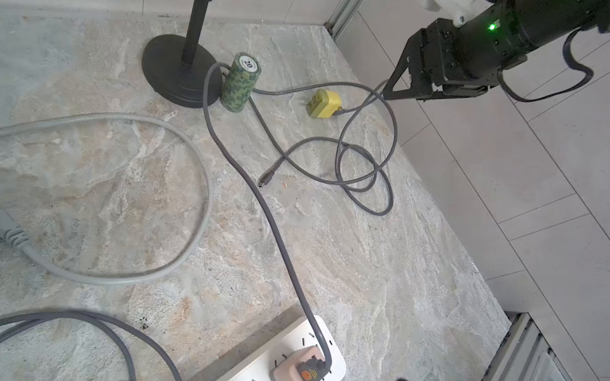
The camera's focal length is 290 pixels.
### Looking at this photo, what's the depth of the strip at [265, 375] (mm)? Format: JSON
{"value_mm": 267}

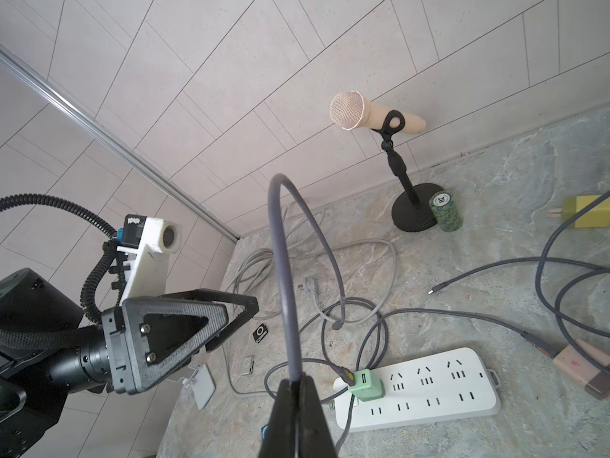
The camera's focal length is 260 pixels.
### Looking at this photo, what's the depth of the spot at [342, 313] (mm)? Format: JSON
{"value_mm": 531}

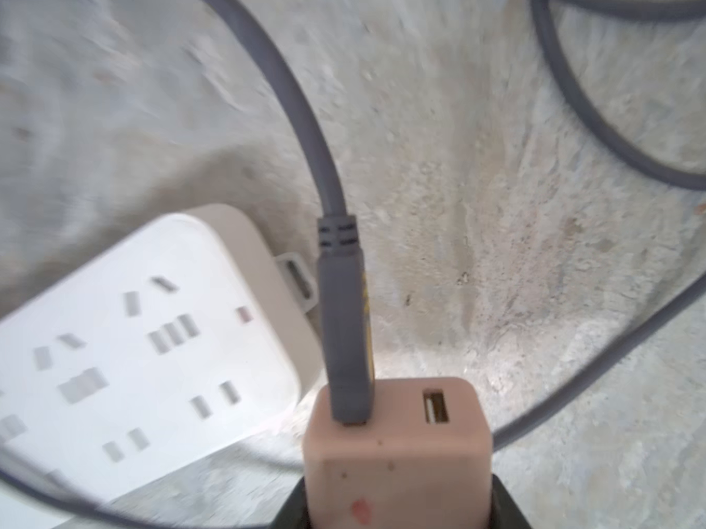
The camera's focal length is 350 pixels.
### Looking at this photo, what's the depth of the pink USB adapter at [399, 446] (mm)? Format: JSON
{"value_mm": 68}

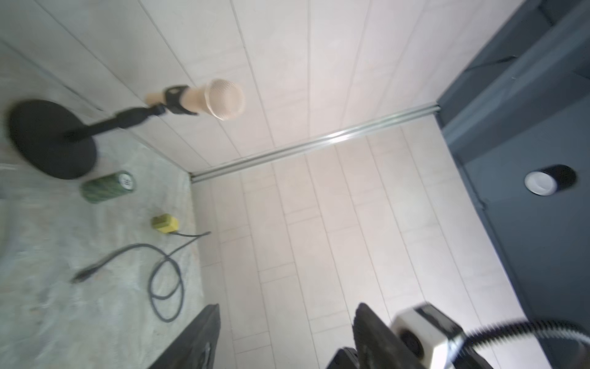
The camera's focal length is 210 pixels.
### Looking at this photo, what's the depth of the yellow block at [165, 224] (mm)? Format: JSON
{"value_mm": 480}

